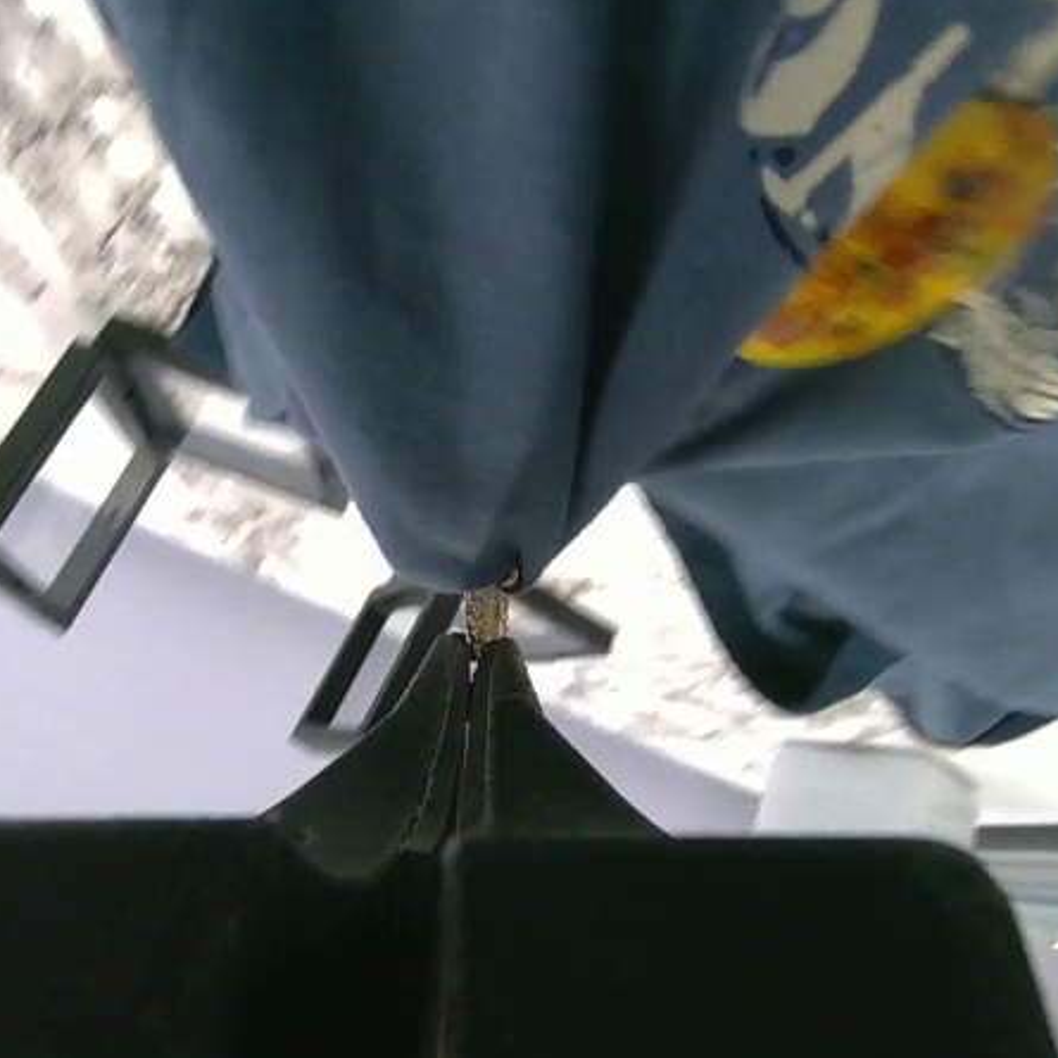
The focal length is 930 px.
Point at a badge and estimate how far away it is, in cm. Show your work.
Pixel: (966, 205)
Edge pixels: (813, 365), (1048, 116)
Span in pixels = √((1048 - 813)² + (365 - 116)²) = 342 px
Real span ≈ 4.9 cm
Depth = focal length · real span / span in pixels = 930 · 4.9 / 342 = 13.3 cm
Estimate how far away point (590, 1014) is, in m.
0.030
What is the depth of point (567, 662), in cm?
41.4
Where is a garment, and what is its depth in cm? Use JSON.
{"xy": [509, 189], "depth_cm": 12.1}
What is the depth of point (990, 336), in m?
0.143
